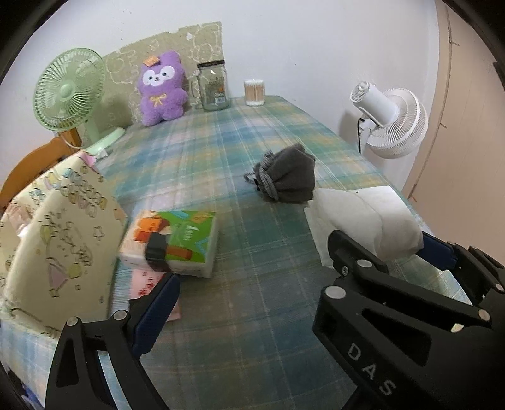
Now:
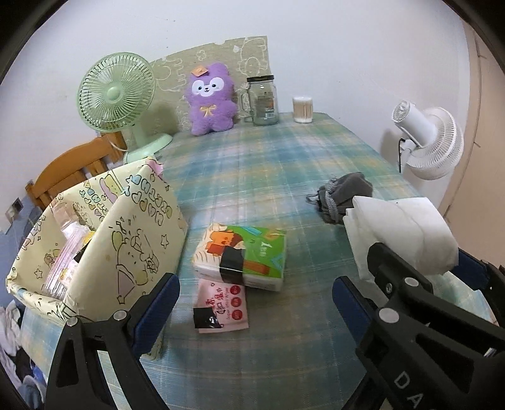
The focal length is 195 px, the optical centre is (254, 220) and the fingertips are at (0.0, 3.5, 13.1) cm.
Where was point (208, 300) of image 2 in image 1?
[140, 290]
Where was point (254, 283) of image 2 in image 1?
[181, 270]
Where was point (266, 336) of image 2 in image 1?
[200, 326]
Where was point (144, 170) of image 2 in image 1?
[75, 163]
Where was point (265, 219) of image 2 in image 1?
[202, 202]
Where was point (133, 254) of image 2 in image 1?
[64, 247]
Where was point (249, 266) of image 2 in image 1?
[172, 252]
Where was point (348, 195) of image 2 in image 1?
[284, 170]
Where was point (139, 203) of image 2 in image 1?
[68, 196]
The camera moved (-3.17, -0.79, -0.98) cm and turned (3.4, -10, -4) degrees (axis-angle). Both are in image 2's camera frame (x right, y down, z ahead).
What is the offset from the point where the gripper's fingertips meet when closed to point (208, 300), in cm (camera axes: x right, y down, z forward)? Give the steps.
In image 1: (140, 290)
Lens distortion: too large to triangulate
Depth by eye ≈ 14.6 cm
Right of the camera ≈ -3.8 cm
Down from the camera ≈ 6.5 cm
From the fingertips = (right, down, depth) − fingertips = (-3.8, 6.5, 14.6) − (0.0, 3.5, 13.1) = (-3.8, 3.0, 1.5) cm
Is that point where the fingertips would close? no
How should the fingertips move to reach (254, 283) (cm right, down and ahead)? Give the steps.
In image 1: (181, 270)
Lens distortion: too large to triangulate
Depth by eye ≈ 14.1 cm
Right of the camera = (x − centre x) × depth ÷ focal length = (254 − 254) × 14.1 ÷ 195 = 0.0 cm
Down from the camera = (y − centre y) × depth ÷ focal length = (283 − 220) × 14.1 ÷ 195 = 4.6 cm
From the fingertips = (right, down, depth) − fingertips = (0.0, 4.6, 14.1) − (0.0, 3.5, 13.1) = (0.0, 1.1, 1.0) cm
Is that point where the fingertips would close? maybe
